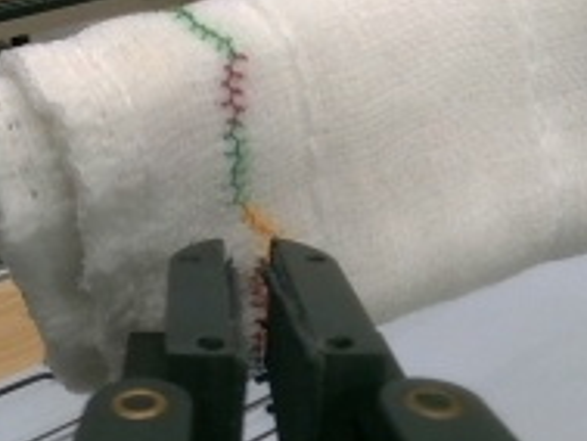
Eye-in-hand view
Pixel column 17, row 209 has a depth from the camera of 4.4 inches.
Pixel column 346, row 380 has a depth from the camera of 3.0 inches.
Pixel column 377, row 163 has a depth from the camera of 5.6 inches.
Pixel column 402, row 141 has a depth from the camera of 5.7 inches.
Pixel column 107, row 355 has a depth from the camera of 4.8 inches.
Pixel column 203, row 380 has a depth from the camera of 2.9 inches.
